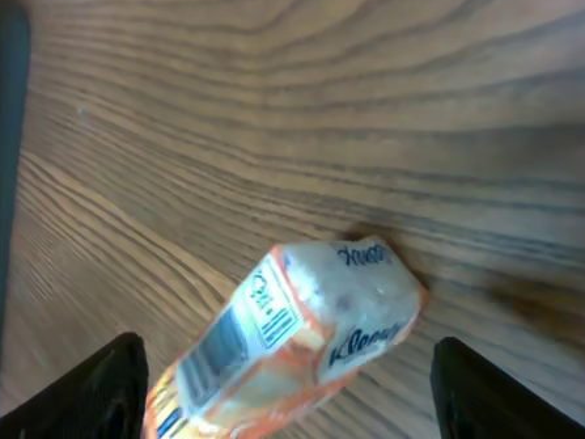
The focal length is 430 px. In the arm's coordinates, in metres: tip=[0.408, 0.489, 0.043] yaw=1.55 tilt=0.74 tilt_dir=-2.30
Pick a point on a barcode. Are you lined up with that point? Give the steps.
Barcode: pixel (217, 355)
Spot straight below the gripper: (299, 357)
Offset right in the picture ~ -0.019 m
Offset up in the picture ~ -0.001 m
Picture right, in the arm's axes = (cos(yaw), sin(yaw)) = (cos(1.55), sin(1.55)) = (0.021, 1.000)
Picture up, in the arm's axes = (-sin(yaw), cos(yaw)) = (-1.000, 0.021)
Move = offset right * picture right + offset up * picture up = -0.019 * (0.021, 1.000) + (-0.001) * (-1.000, 0.021) = (0.001, -0.019) m
Target = tip + move = (0.408, 0.489) + (0.001, -0.019) = (0.409, 0.470) m
Length of the move = sqrt(0.001**2 + (-0.019)**2) = 0.019 m
Lined up (within 0.02 m)? 0.019 < 0.02, so yes
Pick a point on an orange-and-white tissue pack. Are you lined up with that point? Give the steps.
Orange-and-white tissue pack: pixel (325, 303)
Spot straight below the gripper: (299, 357)
Offset right in the picture ~ 0.007 m
Offset up in the picture ~ 0.013 m
Picture right, in the arm's axes = (cos(yaw), sin(yaw)) = (cos(1.55), sin(1.55)) = (0.021, 1.000)
Picture up, in the arm's axes = (-sin(yaw), cos(yaw)) = (-1.000, 0.021)
Move = offset right * picture right + offset up * picture up = 0.007 * (0.021, 1.000) + 0.013 * (-1.000, 0.021) = (-0.013, 0.007) m
Target = tip + move = (0.408, 0.489) + (-0.013, 0.007) = (0.395, 0.496) m
Length of the move = sqrt((-0.013)**2 + 0.007**2) = 0.015 m
Lined up (within 0.02 m)? 0.015 < 0.02, so yes
